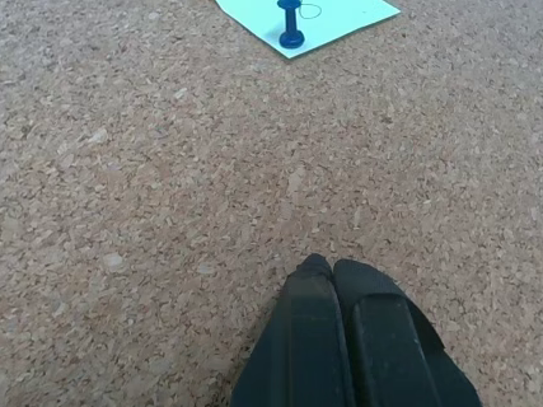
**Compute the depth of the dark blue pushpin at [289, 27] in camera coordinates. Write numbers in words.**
Fifteen centimetres

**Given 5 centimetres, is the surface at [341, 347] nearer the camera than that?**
No

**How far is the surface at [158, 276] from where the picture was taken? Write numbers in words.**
Ten centimetres

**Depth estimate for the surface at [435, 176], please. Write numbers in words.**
Thirteen centimetres

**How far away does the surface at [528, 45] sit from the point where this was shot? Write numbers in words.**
Seventeen centimetres

